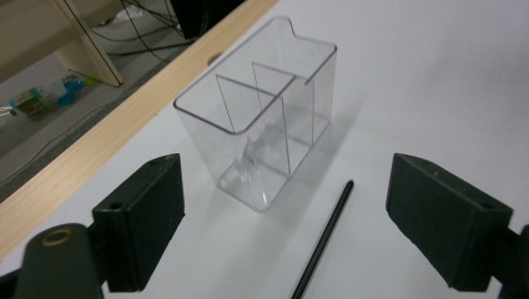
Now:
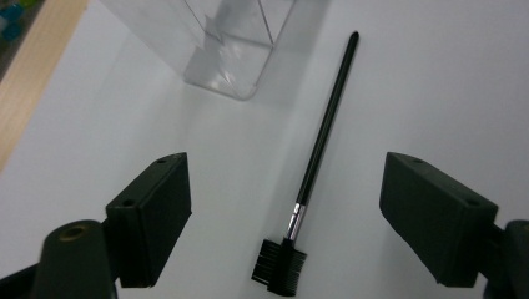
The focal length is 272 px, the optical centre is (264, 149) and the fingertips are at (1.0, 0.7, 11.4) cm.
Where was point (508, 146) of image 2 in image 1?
out of view
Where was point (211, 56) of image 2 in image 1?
[243, 172]
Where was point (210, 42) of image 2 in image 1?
[244, 162]
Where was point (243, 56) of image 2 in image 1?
[267, 178]
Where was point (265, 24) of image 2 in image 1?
[287, 160]
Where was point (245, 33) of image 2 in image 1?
[271, 162]
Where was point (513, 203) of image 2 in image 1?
out of view
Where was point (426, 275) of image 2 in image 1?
out of view
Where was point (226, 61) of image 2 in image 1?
[253, 178]
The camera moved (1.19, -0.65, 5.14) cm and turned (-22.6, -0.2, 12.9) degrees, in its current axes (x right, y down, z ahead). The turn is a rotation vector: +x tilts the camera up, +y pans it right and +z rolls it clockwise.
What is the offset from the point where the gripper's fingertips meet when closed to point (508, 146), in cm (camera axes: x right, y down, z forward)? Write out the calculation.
Match in image 1: out of view, so can't triangulate
Depth ~ 14.0 cm
Right of the camera = (x - centre x) * depth / focal length = (508 - 264) * 14.0 / 272 = 12.6 cm
Down from the camera = (y - centre y) * depth / focal length = (146 - 149) * 14.0 / 272 = -0.2 cm
Offset = (right, down, depth) - fingertips = (12.6, -0.2, 14.0) - (1.0, 0.7, 11.4) = (11.6, -0.9, 2.6) cm
Would closing now pinch that exact spot? no
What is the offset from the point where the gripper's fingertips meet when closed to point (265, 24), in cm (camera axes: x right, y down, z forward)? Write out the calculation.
Match in image 1: (287, 160)
Lens distortion: small, but the point shifts too little to triangulate reliably
Depth ~ 16.3 cm
Right of the camera = (x - centre x) * depth / focal length = (265 - 264) * 16.3 / 272 = 0.1 cm
Down from the camera = (y - centre y) * depth / focal length = (24 - 149) * 16.3 / 272 = -7.5 cm
Offset = (right, down, depth) - fingertips = (0.1, -7.5, 16.3) - (1.0, 0.7, 11.4) = (-0.9, -8.2, 4.9) cm
Would closing now pinch that exact spot? no
